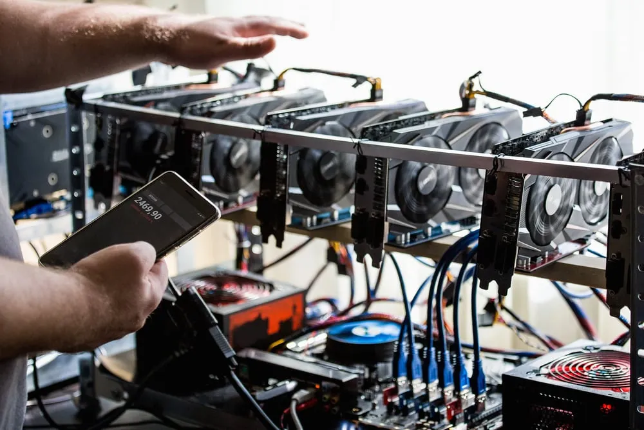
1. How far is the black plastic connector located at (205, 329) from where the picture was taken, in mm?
1265 mm
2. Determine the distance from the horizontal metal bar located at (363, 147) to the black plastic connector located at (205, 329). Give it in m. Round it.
0.23 m
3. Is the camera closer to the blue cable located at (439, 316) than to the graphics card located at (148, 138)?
yes
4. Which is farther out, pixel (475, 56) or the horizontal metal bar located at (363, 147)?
pixel (475, 56)
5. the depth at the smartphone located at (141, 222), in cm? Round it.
115 cm
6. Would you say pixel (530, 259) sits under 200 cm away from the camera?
yes
